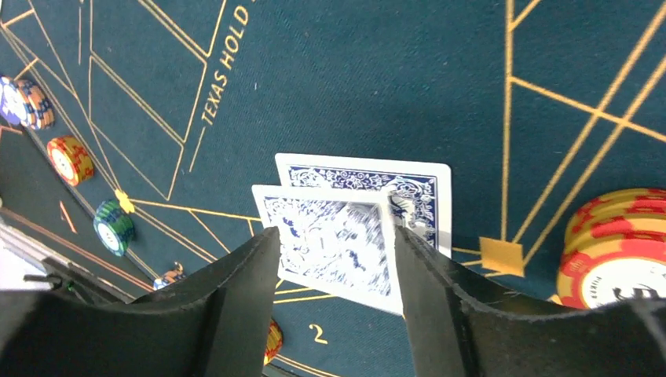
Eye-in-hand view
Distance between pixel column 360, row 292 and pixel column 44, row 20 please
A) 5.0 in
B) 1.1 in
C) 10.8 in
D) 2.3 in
C

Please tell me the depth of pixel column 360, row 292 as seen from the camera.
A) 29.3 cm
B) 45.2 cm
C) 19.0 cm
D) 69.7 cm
C

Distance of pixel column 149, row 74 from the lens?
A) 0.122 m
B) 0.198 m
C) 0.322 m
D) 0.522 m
B

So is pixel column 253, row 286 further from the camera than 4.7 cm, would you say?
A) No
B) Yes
B

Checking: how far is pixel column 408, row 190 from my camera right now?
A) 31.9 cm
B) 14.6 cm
B

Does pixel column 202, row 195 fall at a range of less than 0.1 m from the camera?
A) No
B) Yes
A

